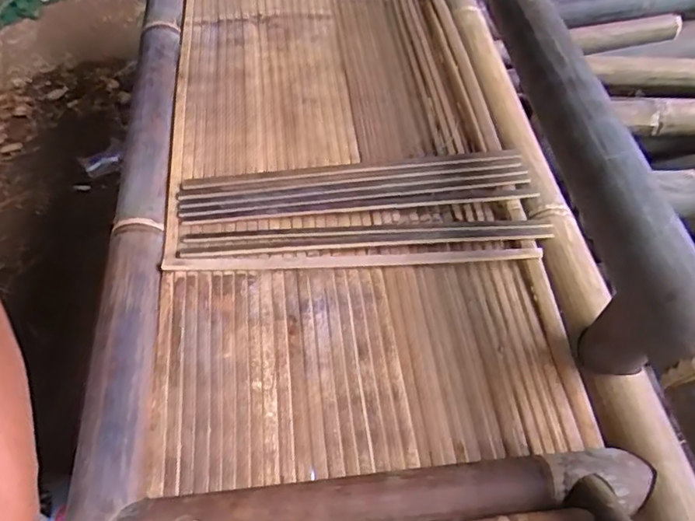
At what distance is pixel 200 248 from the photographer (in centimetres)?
67.8

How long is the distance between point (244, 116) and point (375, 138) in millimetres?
186

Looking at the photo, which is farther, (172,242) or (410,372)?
(172,242)

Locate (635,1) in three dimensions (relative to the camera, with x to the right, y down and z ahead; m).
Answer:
(0.665, -0.597, 1.325)

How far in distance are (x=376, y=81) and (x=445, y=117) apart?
11.7 cm

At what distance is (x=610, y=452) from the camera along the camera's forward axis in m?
0.550

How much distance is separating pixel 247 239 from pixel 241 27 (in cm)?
43.4

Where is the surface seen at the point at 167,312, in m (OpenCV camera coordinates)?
(-0.200, 0.058, 0.636)

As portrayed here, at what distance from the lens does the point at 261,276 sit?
2.174ft

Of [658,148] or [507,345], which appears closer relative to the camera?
[507,345]

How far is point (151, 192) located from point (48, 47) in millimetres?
975

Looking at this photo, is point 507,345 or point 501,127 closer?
point 507,345

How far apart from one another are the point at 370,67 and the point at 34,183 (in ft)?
2.467

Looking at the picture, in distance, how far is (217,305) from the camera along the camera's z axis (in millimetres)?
643

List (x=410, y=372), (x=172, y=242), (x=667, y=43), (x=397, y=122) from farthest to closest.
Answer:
1. (x=667, y=43)
2. (x=397, y=122)
3. (x=172, y=242)
4. (x=410, y=372)

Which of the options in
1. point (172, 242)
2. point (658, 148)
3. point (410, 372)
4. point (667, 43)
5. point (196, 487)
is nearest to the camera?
point (196, 487)

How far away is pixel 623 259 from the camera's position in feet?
1.617

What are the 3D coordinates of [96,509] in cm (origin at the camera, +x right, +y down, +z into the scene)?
(-22.0, 21.9, 50.4)

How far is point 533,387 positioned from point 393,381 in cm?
14.9

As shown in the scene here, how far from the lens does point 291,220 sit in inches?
28.13

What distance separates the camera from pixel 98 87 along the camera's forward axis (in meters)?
1.328

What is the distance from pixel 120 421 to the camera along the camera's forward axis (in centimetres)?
55.1

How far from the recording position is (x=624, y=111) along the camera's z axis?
83.9 cm
